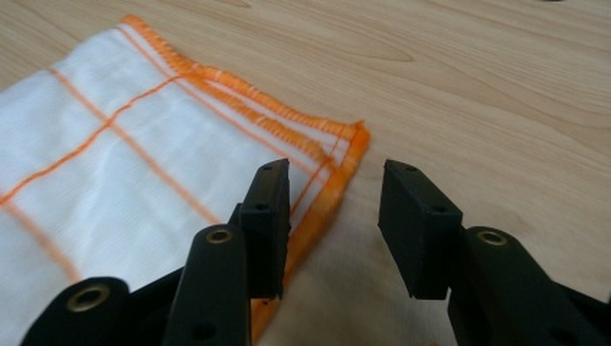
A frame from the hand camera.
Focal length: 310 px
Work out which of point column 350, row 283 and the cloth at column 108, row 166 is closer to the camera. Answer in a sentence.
Point column 350, row 283 is the nearer one.
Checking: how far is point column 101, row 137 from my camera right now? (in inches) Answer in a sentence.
Its depth is about 5.5 in.
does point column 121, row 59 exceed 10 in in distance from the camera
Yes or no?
No.
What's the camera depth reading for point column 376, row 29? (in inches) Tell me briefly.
6.6 in or so.
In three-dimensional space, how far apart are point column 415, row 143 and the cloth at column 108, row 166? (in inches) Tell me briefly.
~5.1 in
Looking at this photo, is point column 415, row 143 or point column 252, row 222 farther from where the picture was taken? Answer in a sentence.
Point column 415, row 143 is the farther one.
